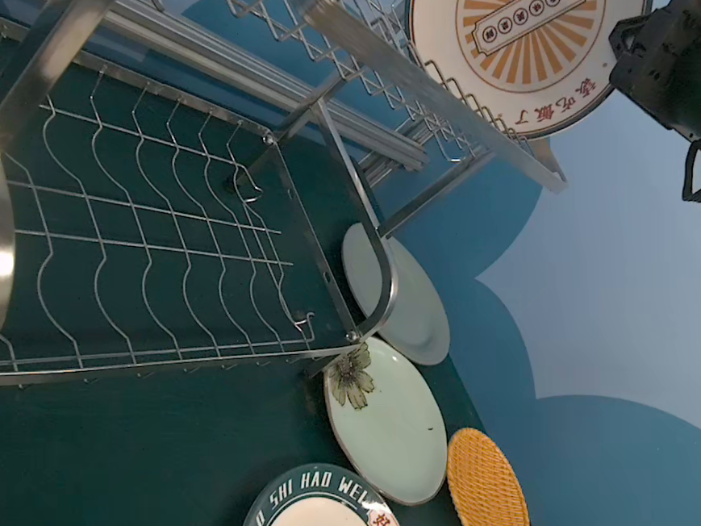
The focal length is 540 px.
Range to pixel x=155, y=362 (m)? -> 0.46 m
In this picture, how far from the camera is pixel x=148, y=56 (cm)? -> 60 cm
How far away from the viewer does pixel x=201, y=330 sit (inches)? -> 20 in
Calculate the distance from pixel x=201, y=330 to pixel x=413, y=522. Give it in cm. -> 29 cm
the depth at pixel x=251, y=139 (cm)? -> 70 cm
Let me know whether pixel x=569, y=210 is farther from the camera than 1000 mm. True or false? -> false
